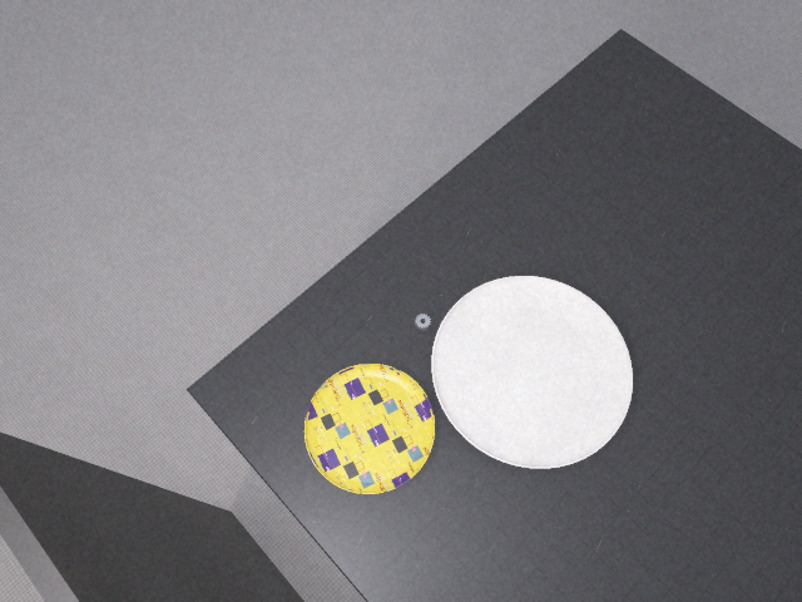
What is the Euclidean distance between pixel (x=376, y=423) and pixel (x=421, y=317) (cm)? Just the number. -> 16.1
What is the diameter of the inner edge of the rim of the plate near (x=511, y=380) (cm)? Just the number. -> 26.8
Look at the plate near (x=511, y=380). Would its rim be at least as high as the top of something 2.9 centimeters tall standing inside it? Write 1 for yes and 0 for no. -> 0
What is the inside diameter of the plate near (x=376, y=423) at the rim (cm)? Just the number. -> 17.0
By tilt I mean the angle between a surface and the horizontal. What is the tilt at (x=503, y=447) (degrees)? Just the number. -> 19
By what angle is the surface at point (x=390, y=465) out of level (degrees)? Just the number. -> 0
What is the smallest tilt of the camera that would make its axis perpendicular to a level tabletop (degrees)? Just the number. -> 24
